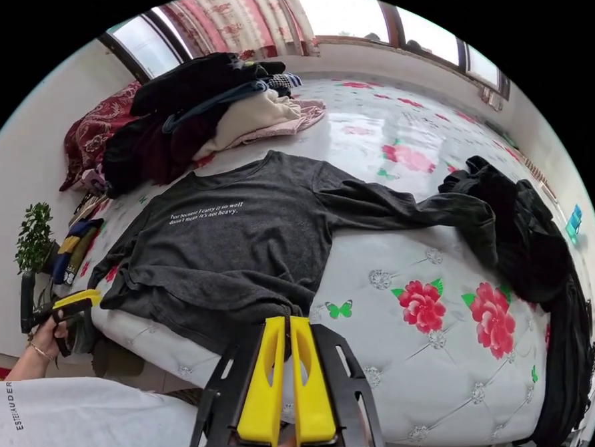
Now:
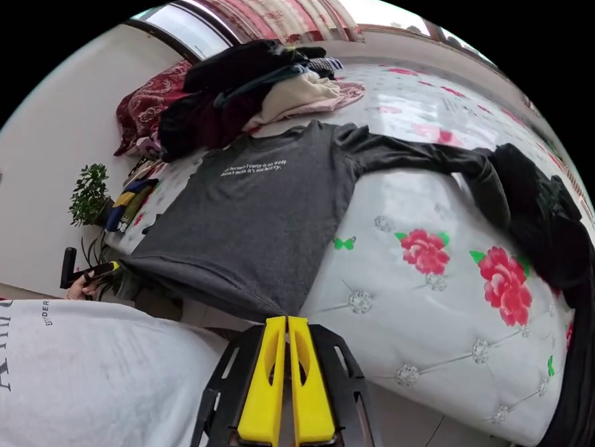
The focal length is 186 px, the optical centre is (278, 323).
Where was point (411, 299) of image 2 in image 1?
[416, 363]
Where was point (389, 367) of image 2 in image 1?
[401, 432]
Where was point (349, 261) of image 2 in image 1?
[347, 329]
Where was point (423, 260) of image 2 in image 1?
[422, 317]
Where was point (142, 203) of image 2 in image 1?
[87, 249]
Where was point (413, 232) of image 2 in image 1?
[409, 286]
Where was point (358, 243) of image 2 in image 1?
[354, 307]
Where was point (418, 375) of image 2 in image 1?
[428, 431]
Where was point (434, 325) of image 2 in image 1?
[438, 383]
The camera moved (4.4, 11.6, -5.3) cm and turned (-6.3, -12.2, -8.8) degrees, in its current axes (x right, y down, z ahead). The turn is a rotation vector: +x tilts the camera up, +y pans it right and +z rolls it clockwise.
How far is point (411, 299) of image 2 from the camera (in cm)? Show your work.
Match in image 1: (416, 363)
Lens distortion: too large to triangulate
Depth by eye ≈ 25.8 cm
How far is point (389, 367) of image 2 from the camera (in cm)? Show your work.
Match in image 1: (401, 432)
Lens distortion: too large to triangulate
Depth by eye ≈ 26.4 cm
